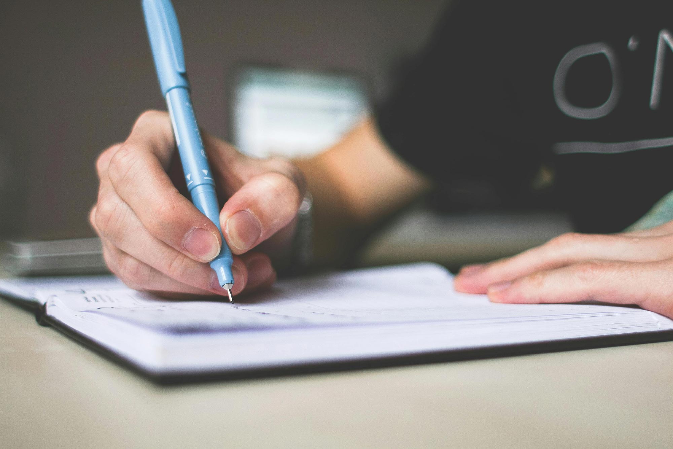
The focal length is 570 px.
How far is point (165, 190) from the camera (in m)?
0.216
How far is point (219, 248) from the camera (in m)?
0.210
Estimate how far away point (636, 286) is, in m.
0.217
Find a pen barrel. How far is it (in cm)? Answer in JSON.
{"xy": [198, 171], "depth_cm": 22.8}
